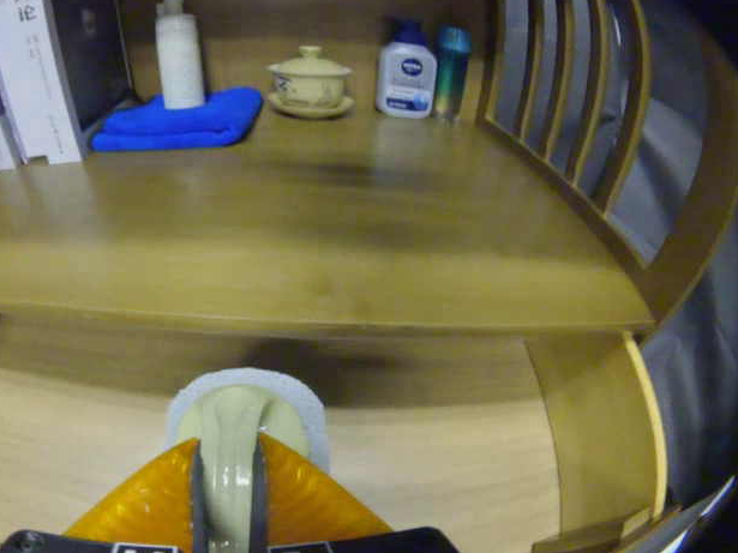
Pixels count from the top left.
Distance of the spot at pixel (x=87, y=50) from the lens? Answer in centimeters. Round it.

21 centimeters

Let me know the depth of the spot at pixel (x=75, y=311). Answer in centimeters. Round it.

13 centimeters

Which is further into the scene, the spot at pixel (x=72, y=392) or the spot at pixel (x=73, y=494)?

the spot at pixel (x=72, y=392)

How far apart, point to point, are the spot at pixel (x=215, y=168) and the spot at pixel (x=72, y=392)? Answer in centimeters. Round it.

22 centimeters

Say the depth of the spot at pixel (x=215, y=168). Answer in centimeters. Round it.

25 centimeters

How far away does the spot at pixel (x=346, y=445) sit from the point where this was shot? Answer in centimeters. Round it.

23 centimeters

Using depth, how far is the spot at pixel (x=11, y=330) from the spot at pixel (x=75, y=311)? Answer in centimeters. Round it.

20 centimeters

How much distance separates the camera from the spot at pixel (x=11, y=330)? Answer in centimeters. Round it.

22 centimeters

